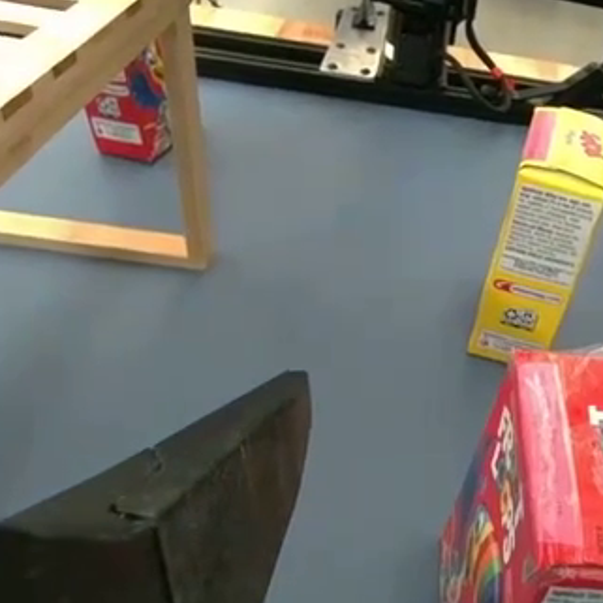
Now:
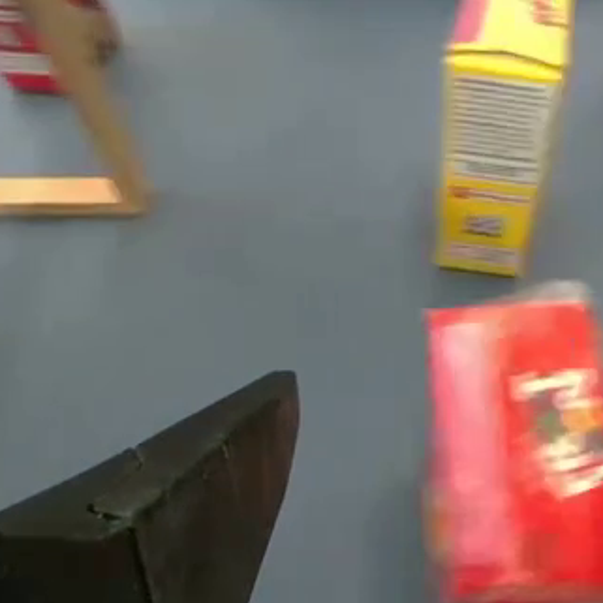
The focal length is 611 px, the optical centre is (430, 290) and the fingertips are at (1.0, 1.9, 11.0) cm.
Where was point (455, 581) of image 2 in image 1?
[533, 563]
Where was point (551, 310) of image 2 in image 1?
out of view
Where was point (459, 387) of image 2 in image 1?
[537, 409]
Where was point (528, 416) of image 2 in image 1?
[598, 437]
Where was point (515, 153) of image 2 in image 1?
[558, 256]
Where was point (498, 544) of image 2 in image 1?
[573, 534]
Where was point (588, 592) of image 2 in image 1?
out of view
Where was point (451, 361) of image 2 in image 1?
[532, 389]
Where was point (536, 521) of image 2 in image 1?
out of view
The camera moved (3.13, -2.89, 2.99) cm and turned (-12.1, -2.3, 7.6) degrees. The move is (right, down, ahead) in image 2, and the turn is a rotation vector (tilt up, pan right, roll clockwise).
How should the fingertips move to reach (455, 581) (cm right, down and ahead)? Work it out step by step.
In image 1: (533, 563)
Lens distortion: small
Corrected for the turn = (533, 563) rotated by (12.1, 2.3, -7.6) degrees = (576, 405)
Parallax in y = 405 - 581 = -176 px
Pixels from centre = 405 - 290 = 115 px
Depth = (focal length * move down - pixels from centre * move ahead) / parallax = (611 * (-2.89) - 115 * 2.99) / (-176) = (-1765.79 - 343.85) / (-176) = -2109.64 / (-176) = 12.0 cm
Right of the camera = (x - centre x) * depth / focal length = (455 - 430) * 12.0 / 611 = 0.5 cm
Down from the camera = (y - centre y) * depth / focal length = (581 - 290) * 12.0 / 611 = 5.7 cm
Offset = (right, down, depth) - fingertips = (0.5, 5.7, 12.0) - (1.0, 1.9, 11.0) = (-0.5, 3.8, 1.0) cm
Between the fingers? no
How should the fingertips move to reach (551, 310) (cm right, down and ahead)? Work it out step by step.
In image 1: out of view, so can't triangulate
Estimated depth ≈ 14.6 cm
Right of the camera = (x - centre x) * depth / focal length = (551 - 430) * 14.6 / 611 = 2.9 cm
Down from the camera = (y - centre y) * depth / focal length = (310 - 290) * 14.6 / 611 = 0.5 cm
Offset = (right, down, depth) - fingertips = (2.9, 0.5, 14.6) - (1.0, 1.9, 11.0) = (1.9, -1.4, 3.6) cm
Between the fingers? no
